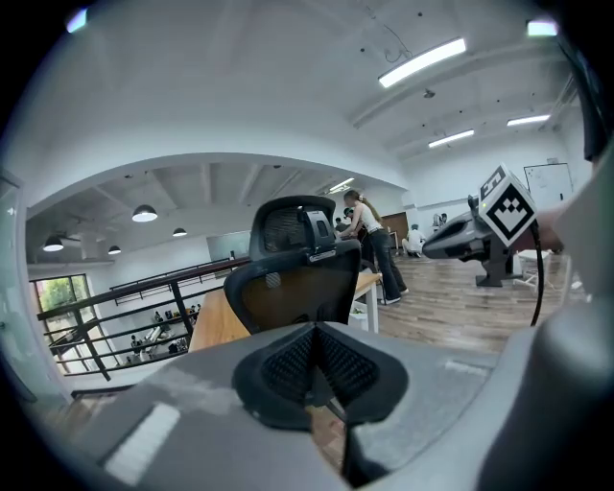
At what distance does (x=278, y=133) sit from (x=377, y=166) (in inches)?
99.06

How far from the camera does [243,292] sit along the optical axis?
1.211 ft

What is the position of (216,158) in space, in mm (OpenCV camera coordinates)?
(-1082, -1030, 1350)

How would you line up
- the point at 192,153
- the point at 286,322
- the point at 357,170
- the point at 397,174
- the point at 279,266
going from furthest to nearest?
the point at 397,174, the point at 357,170, the point at 192,153, the point at 286,322, the point at 279,266

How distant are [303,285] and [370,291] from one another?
559 mm

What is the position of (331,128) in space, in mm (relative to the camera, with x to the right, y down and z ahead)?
(410, -2283, 2285)

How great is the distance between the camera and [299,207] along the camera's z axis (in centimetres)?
41.8

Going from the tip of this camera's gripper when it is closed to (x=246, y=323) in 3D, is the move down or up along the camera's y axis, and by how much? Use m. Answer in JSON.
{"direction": "down", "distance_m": 0.174}

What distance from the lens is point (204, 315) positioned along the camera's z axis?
0.671 meters

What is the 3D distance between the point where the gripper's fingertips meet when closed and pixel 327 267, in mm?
425

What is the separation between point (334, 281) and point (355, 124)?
3.597 meters

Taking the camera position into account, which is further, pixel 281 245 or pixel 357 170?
pixel 357 170

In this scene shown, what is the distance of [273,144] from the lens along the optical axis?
1.669m

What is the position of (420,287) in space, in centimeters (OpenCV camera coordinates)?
(181.6, 65.5, 199.5)

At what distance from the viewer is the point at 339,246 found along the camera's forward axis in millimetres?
480

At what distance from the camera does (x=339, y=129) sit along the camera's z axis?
240.1 centimetres

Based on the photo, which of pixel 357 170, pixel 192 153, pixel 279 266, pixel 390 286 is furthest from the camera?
pixel 357 170

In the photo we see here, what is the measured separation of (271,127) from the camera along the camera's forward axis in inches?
64.71

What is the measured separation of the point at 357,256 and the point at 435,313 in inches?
64.45

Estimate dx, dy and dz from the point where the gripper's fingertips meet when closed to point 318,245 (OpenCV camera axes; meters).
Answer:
(0.015, -0.057, 0.260)

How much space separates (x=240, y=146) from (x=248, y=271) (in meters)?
1.800

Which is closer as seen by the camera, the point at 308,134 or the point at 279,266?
the point at 279,266

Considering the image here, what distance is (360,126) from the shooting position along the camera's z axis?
2515 millimetres

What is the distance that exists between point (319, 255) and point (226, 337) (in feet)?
1.615

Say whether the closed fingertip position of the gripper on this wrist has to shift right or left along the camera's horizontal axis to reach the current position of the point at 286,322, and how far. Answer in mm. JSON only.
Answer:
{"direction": "left", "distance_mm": 92}

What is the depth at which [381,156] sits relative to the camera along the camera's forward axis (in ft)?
10.718

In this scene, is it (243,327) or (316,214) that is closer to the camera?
(316,214)
